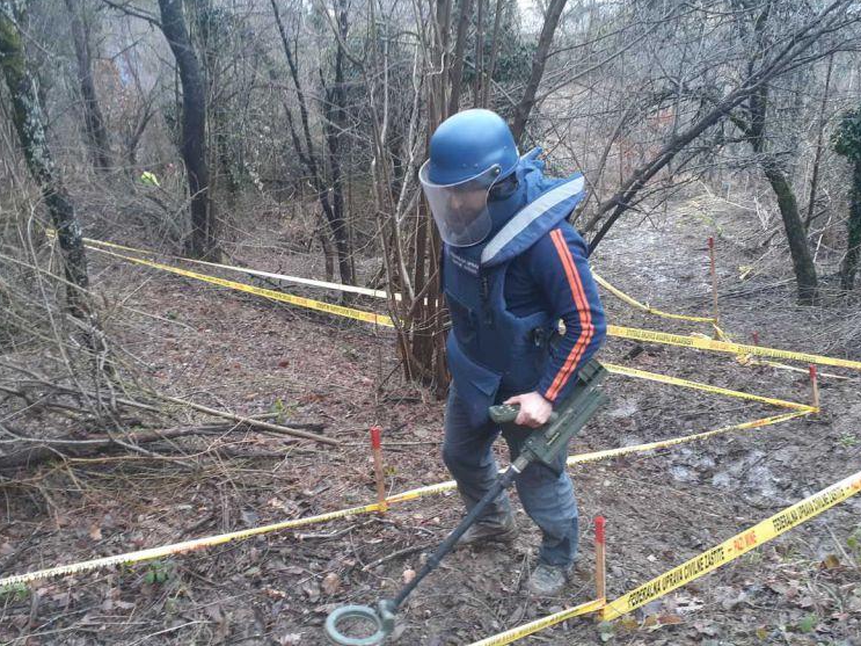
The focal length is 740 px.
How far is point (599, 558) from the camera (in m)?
3.146
